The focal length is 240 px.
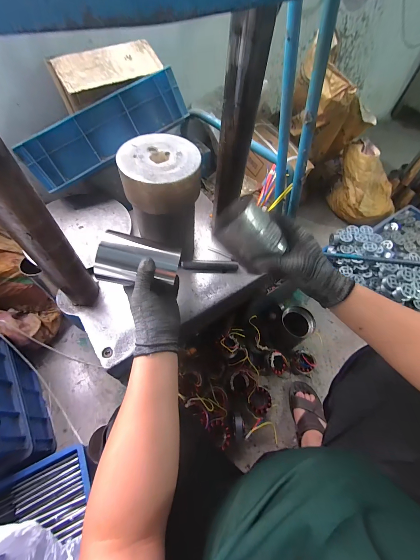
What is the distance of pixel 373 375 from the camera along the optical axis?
0.447 meters

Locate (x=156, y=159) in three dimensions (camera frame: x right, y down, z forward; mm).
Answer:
(-96, -215, 436)

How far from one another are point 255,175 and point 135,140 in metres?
0.777

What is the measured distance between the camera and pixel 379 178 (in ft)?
4.350

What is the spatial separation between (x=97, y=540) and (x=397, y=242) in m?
1.426

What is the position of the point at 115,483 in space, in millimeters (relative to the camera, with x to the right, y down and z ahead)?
(-117, 253, 302)

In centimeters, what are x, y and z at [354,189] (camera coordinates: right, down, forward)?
(70.1, -44.0, 118.1)

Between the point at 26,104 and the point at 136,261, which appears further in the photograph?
the point at 26,104

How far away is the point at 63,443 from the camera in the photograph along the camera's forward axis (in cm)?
77.4

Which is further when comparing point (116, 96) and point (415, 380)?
point (116, 96)

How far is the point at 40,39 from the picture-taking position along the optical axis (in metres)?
0.661

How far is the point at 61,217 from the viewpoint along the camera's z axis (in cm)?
65.1

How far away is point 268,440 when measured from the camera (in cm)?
82.8

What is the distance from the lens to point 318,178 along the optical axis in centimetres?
138.1

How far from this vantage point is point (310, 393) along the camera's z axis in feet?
2.890

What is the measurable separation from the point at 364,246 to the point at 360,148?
0.423m

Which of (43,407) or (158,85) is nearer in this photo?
(158,85)

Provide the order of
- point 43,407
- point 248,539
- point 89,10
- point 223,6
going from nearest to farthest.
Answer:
point 89,10 < point 223,6 < point 248,539 < point 43,407

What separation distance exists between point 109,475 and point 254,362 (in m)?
0.657

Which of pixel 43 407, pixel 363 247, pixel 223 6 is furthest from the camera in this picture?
pixel 363 247

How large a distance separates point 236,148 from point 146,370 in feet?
1.419

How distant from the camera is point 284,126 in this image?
0.572m

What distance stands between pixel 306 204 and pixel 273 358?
99.2 centimetres
